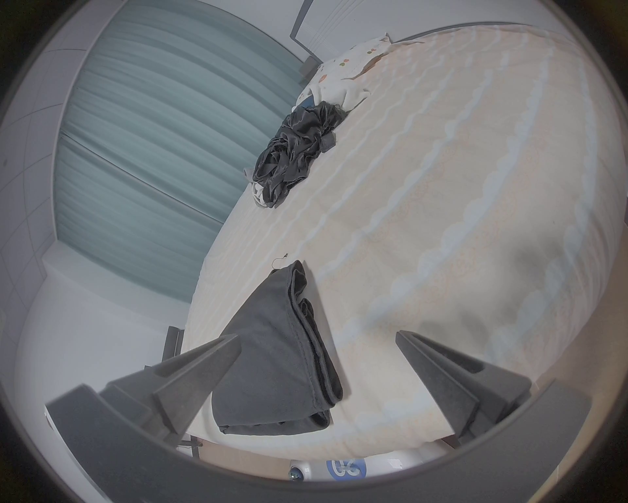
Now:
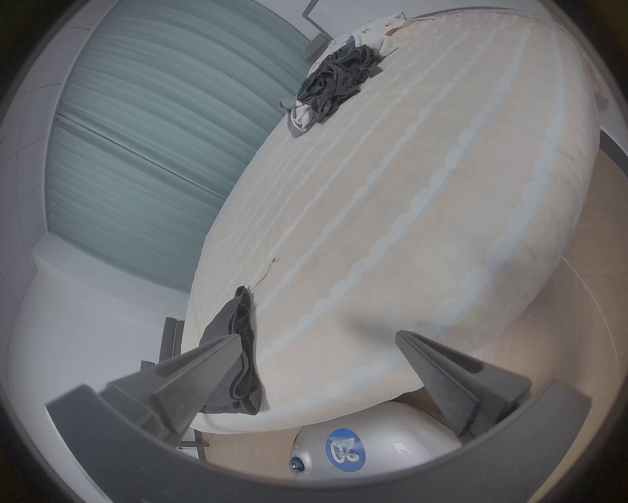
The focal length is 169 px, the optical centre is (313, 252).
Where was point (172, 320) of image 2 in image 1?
[174, 329]
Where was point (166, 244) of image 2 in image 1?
[169, 260]
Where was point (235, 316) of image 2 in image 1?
hidden
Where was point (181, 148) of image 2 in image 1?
[179, 174]
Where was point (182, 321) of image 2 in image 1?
[182, 330]
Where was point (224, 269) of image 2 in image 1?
[205, 319]
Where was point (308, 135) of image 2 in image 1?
[264, 216]
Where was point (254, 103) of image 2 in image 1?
[248, 130]
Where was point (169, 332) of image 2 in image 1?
[171, 340]
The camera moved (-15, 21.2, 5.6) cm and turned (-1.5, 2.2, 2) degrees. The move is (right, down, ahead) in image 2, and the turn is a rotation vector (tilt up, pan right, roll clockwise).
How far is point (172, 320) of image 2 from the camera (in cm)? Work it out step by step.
In image 1: (174, 329)
Lens distortion: too large to triangulate
Depth ≈ 176.9 cm
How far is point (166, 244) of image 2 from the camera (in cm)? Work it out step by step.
In image 1: (169, 260)
Lens distortion: too large to triangulate
Depth ≈ 163.1 cm
